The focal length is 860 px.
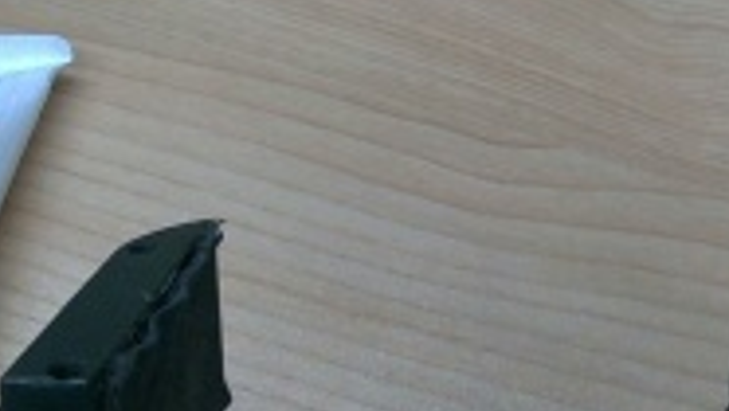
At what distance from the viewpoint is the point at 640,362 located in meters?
0.152

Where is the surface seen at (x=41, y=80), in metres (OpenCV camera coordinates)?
(-0.066, -0.025, 0.177)

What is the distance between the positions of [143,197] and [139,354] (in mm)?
103

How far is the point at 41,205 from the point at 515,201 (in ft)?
0.309

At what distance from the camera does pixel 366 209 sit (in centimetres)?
17.1

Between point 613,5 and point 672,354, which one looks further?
point 613,5

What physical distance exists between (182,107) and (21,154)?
0.034 m

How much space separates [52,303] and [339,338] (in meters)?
0.053

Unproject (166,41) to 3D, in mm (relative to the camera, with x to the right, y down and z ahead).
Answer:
(-45, -37, 197)

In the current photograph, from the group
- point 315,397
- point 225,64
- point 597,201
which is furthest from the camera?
point 225,64

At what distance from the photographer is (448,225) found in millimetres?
169

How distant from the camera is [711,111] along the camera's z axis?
0.187 meters

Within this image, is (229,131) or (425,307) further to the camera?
(229,131)

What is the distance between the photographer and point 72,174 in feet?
0.576

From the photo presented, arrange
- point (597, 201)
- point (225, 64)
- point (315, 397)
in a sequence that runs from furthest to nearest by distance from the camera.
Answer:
point (225, 64) → point (597, 201) → point (315, 397)

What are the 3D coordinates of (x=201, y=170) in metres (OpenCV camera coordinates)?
(-0.033, -0.007, 0.176)

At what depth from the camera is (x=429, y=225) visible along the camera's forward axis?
169 millimetres

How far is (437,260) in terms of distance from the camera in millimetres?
164

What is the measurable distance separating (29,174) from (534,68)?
0.111 meters

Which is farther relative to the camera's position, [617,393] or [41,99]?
[41,99]

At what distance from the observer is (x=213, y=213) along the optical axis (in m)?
0.170

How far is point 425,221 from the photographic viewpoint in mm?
169

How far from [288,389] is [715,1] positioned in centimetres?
14.3
